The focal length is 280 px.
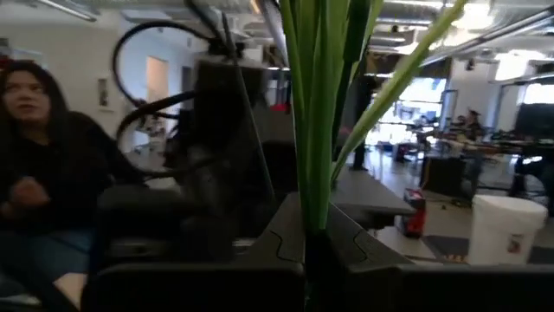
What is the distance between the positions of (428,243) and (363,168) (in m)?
2.008

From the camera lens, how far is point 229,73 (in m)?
0.210

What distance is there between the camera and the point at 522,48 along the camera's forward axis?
14.537ft

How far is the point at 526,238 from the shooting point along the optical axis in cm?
210.4

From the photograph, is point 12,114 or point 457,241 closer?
point 12,114

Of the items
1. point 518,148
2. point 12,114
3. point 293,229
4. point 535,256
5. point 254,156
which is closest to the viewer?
point 293,229

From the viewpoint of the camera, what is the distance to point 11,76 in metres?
0.979

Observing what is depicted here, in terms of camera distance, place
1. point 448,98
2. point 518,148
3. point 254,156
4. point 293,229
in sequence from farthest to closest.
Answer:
point 448,98 → point 518,148 → point 254,156 → point 293,229

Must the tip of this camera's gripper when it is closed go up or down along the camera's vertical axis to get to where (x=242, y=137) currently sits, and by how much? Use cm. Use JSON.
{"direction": "up", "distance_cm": 3.2}

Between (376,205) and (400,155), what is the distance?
468.1cm

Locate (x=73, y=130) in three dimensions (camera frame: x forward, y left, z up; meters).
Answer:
(1.148, 0.851, 0.110)

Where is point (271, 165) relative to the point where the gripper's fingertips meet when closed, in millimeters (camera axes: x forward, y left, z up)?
(79, 16, 13)

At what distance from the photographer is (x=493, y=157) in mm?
4066

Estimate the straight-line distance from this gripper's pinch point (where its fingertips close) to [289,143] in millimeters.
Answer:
78

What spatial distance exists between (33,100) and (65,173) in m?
0.285

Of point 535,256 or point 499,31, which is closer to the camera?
point 535,256

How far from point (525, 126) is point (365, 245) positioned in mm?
4893

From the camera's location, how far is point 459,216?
11.375 feet

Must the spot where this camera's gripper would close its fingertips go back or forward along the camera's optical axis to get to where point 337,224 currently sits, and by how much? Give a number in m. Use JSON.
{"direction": "back", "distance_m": 0.030}

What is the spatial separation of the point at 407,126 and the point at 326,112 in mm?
5438

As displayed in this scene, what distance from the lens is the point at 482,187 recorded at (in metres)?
4.097

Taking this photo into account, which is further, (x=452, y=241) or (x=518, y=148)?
(x=518, y=148)

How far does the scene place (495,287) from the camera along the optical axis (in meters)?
0.034

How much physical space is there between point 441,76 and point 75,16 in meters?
6.040

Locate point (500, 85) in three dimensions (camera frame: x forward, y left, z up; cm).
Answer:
(449.6, -357.6, 116.0)

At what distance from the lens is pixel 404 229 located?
289.2 cm

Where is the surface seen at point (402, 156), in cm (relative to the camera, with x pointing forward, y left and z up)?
(502.1, -221.0, 1.4)
